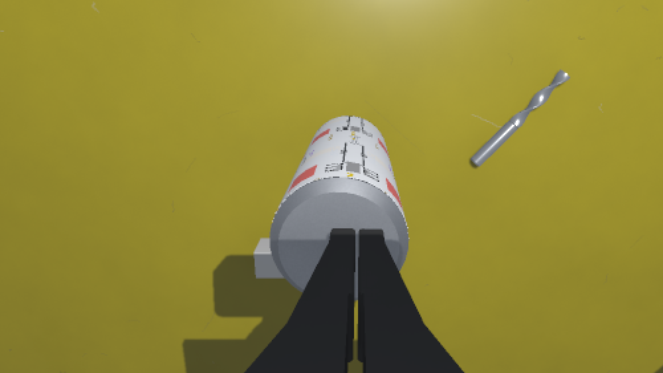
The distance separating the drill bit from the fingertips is eighteen centimetres.
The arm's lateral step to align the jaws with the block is seven centimetres to the left.
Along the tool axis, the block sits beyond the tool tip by thirteen centimetres.
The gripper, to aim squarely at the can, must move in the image up.
